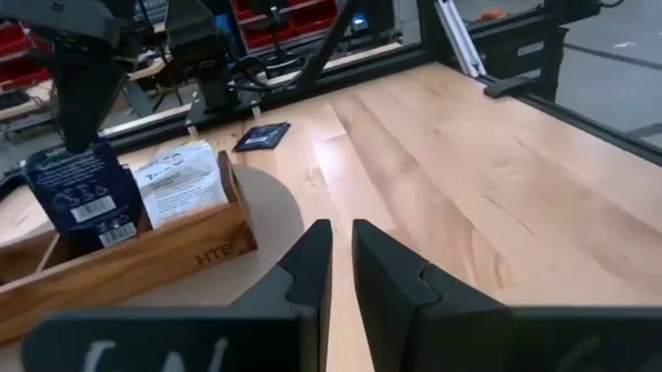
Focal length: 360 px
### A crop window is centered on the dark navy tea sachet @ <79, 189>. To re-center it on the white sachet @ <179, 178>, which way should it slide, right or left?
right

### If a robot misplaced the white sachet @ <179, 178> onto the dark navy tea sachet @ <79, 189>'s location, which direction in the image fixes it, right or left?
right

